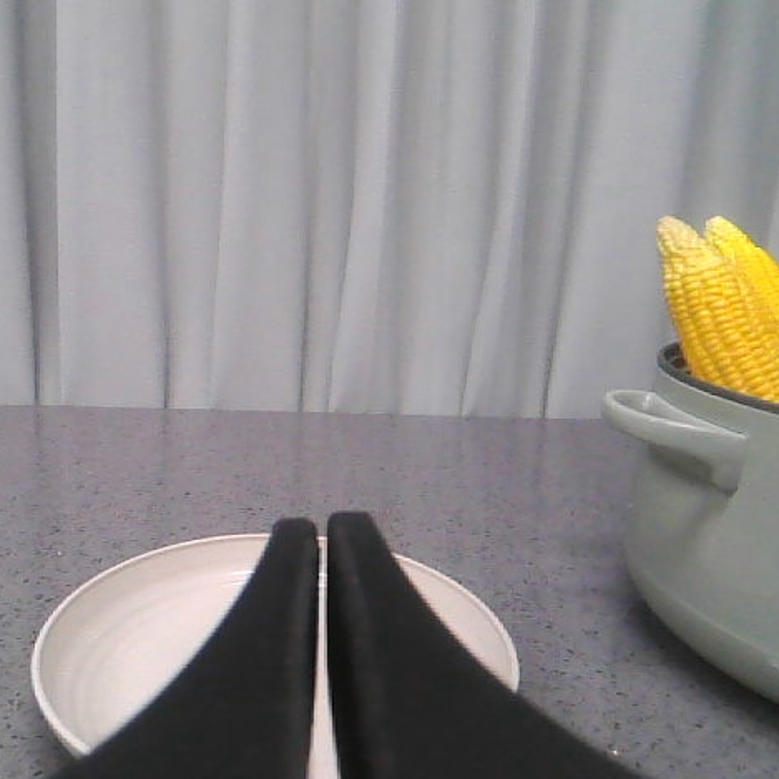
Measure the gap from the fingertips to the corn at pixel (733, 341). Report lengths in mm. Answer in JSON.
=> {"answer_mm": 334}
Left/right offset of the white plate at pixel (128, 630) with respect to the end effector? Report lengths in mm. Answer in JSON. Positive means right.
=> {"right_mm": -84}
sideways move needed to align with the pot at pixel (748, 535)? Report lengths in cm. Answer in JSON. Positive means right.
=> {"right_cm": 17.7}
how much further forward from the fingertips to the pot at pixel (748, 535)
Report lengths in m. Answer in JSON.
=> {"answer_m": 0.184}
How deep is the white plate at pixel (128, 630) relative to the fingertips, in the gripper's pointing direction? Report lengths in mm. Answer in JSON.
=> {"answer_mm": 203}
